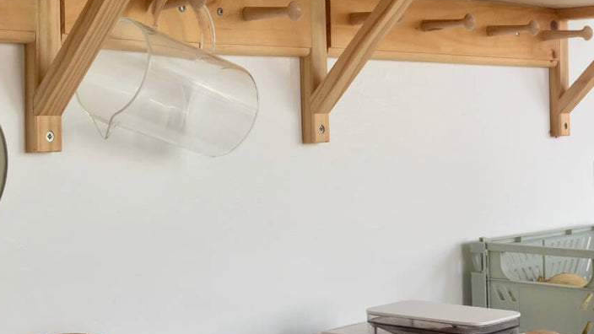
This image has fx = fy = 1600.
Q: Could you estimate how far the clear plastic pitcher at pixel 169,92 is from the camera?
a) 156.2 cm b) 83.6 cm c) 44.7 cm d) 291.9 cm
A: a)
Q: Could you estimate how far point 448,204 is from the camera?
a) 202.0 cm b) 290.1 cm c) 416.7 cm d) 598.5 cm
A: a)
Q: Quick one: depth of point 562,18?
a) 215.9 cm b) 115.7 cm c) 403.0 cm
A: a)
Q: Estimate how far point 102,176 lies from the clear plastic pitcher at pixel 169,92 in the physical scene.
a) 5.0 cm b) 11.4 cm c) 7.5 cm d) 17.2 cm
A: b)
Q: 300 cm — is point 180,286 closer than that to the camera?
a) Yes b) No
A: a)
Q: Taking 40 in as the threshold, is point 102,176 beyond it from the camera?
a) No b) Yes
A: b)
